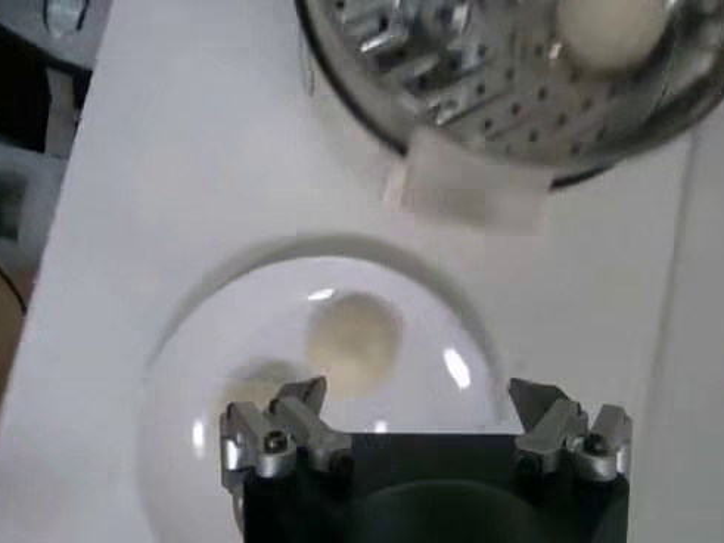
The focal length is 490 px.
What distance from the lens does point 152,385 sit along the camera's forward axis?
41.2 cm

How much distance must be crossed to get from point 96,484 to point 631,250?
1.847ft

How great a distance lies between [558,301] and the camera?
1.637 feet

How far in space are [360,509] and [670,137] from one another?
0.878 ft

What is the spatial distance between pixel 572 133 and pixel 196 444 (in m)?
0.390

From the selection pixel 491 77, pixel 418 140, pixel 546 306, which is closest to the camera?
pixel 418 140

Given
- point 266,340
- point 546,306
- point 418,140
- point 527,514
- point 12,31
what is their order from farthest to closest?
1. point 12,31
2. point 546,306
3. point 266,340
4. point 418,140
5. point 527,514

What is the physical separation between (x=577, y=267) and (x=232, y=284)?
0.348m

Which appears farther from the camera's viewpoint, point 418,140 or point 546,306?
point 546,306

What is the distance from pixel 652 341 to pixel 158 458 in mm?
501

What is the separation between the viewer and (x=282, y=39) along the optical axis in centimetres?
46.5

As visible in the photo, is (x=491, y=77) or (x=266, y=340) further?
(x=266, y=340)

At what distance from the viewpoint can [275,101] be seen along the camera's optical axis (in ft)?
1.518

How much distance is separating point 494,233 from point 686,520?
36.6cm

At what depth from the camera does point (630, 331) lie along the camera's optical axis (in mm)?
508

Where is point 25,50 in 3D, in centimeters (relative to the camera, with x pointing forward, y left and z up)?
(85.2, 55.6, 36.6)

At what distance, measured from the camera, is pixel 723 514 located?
492 millimetres

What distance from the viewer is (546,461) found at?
0.143m

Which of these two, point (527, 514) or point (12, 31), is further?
point (12, 31)

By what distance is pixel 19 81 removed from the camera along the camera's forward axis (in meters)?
0.847

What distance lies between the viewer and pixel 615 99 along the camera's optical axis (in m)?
0.326

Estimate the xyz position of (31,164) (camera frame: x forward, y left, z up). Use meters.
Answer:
(0.932, 0.601, 0.195)

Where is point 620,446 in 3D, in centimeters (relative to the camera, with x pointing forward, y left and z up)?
(14.7, -8.1, -5.5)
